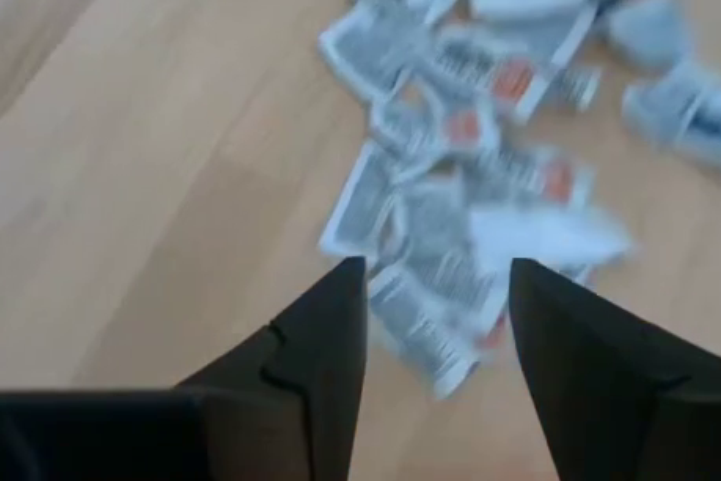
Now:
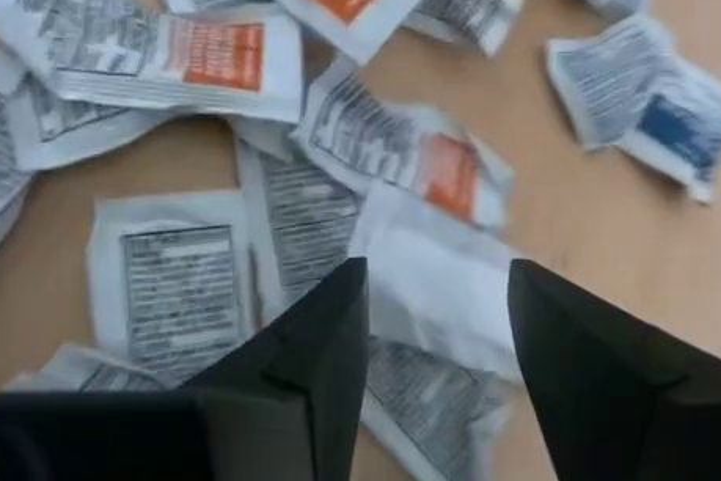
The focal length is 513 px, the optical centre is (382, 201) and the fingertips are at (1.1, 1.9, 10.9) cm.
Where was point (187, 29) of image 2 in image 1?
[446, 120]
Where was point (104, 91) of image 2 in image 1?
[419, 151]
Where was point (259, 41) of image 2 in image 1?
[475, 121]
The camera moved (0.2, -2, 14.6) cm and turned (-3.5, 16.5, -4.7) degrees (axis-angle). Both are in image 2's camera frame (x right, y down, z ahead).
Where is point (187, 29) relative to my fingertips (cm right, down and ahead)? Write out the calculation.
Same point in image 1: (446, 120)
Lens distortion: small
With the camera's turn undone = (446, 120) rotated by (3.5, -16.5, 4.7) degrees = (305, 86)
Disparity in x = 305 − 187 = 118 px
Pixels from centre = 305 − 382 = -77 px
Depth = (focal length × move right − pixels from centre × move ahead) ÷ disparity = (513 × 0.2 − (-77) × 14.6) ÷ 118 = (102.6 − (-1124.2)) ÷ 118 = 1226.8 ÷ 118 = 10.4 cm
Right of the camera = (x − centre x) × depth ÷ focal length = (187 − 382) × 10.4 ÷ 513 = -4.0 cm
Down from the camera = (y − centre y) × depth ÷ focal length = (29 − 201) × 10.4 ÷ 513 = -3.5 cm
From the fingertips = (right, down, depth) − fingertips = (-4.0, -3.5, 10.4) − (1.1, 1.9, 10.9) = (-5.1, -5.4, -0.5) cm
Between the fingers? no
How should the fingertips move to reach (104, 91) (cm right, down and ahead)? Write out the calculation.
Same point in image 1: (419, 151)
Lens distortion: small
With the camera's turn undone = (419, 151) rotated by (3.5, -16.5, 4.7) degrees = (275, 115)
Disparity in x = 275 − 104 = 171 px
Pixels from centre = 275 − 382 = -107 px
Depth = (focal length × move right − pixels from centre × move ahead) ÷ disparity = (513 × 0.2 − (-107) × 14.6) ÷ 171 = (102.6 − (-1562.2)) ÷ 171 = 1664.8 ÷ 171 = 9.7 cm
Right of the camera = (x − centre x) × depth ÷ focal length = (104 − 382) × 9.7 ÷ 513 = -5.3 cm
Down from the camera = (y − centre y) × depth ÷ focal length = (91 − 201) × 9.7 ÷ 513 = -2.1 cm
From the fingertips = (right, down, depth) − fingertips = (-5.3, -2.1, 9.7) − (1.1, 1.9, 10.9) = (-6.4, -4.0, -1.2) cm
Between the fingers? no
